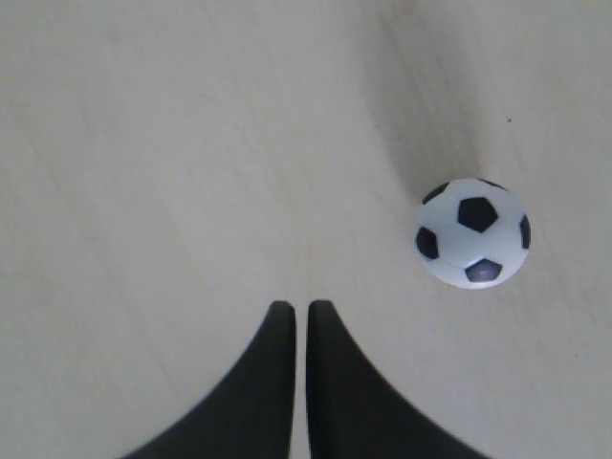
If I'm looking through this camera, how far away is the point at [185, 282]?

18.5 centimetres

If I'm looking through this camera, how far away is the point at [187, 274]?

18.4 centimetres

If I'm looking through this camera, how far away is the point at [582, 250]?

16.3 centimetres

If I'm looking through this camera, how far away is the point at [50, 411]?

20.5 centimetres

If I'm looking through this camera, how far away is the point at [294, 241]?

17.6 centimetres

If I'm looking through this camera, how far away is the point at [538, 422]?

17.6 centimetres

